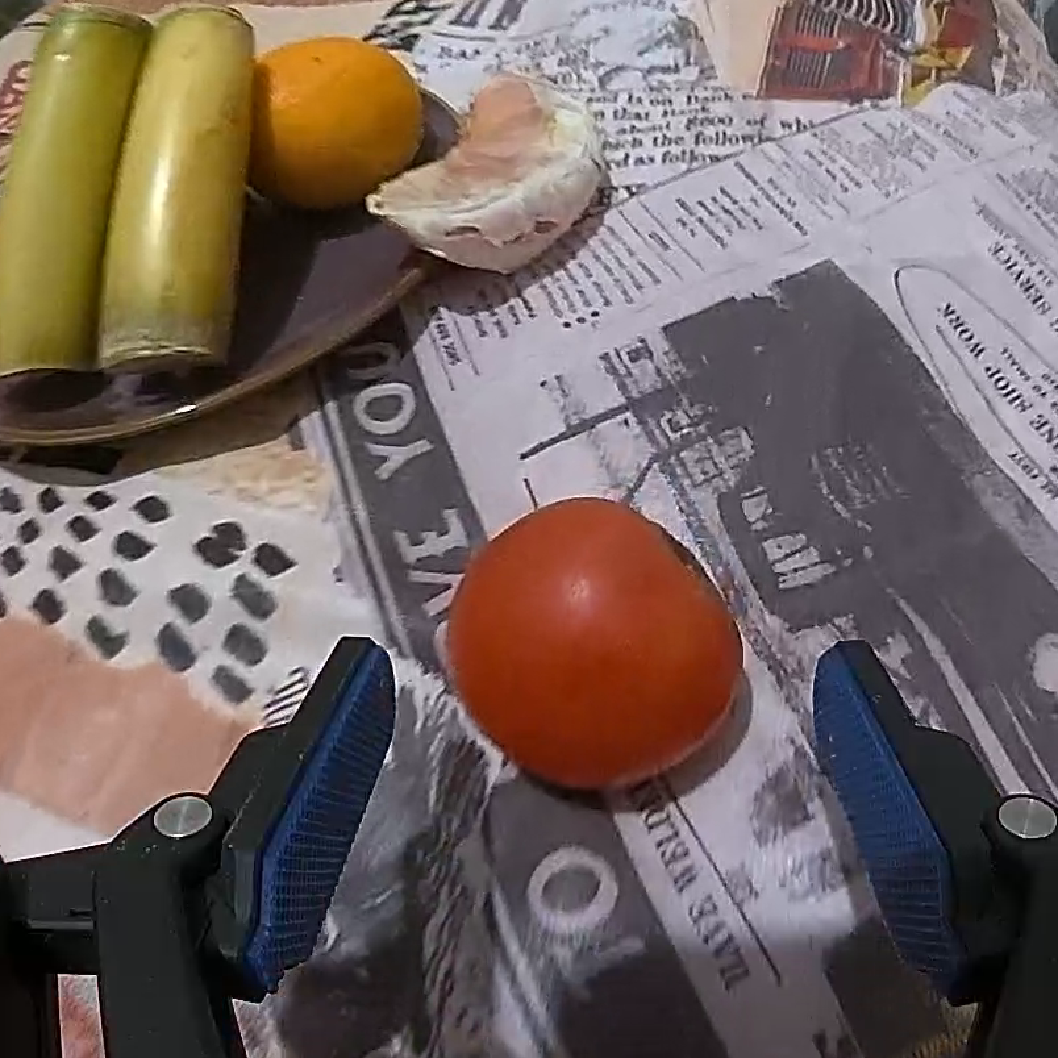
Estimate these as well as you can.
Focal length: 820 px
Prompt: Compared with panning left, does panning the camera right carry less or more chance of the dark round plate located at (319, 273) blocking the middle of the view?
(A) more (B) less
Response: (B)

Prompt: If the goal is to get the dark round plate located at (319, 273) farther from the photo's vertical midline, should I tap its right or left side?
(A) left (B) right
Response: (B)

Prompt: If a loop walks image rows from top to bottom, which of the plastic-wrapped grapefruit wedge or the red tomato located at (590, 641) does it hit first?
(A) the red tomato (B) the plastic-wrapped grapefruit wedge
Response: (B)

